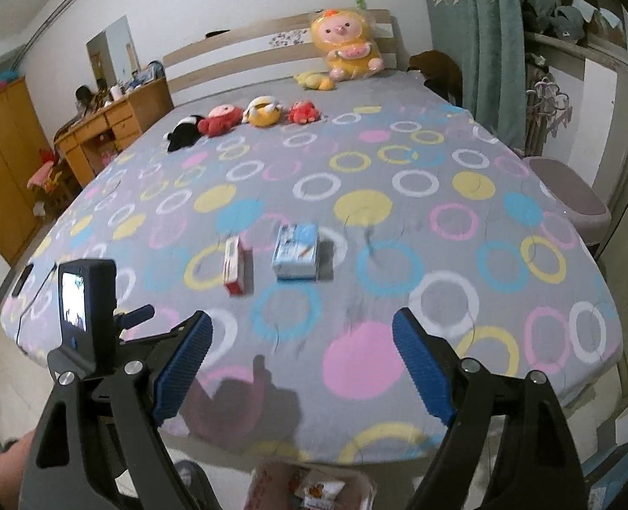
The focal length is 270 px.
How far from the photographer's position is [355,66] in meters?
1.27

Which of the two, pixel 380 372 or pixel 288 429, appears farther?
pixel 380 372

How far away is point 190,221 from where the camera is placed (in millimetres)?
554

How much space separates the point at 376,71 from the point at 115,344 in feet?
5.58

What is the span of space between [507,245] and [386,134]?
1.671 ft

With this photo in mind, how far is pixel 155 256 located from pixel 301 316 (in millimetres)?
352

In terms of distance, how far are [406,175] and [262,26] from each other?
1.71 m

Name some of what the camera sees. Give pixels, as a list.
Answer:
- trash bag (305, 502)

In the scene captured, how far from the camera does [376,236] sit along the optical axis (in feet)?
1.45

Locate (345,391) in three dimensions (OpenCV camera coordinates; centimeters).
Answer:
(3.7, 15.6, 27.6)

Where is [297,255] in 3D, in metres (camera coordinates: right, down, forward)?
(-0.024, 0.000, 0.383)

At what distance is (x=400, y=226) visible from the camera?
1.467ft

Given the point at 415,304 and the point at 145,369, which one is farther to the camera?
the point at 415,304

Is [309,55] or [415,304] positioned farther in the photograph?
[309,55]

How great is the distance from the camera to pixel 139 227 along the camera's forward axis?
58.0 cm

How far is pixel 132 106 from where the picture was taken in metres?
1.34

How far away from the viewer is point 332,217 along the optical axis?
1.607 feet

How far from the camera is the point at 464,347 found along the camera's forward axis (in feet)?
0.93
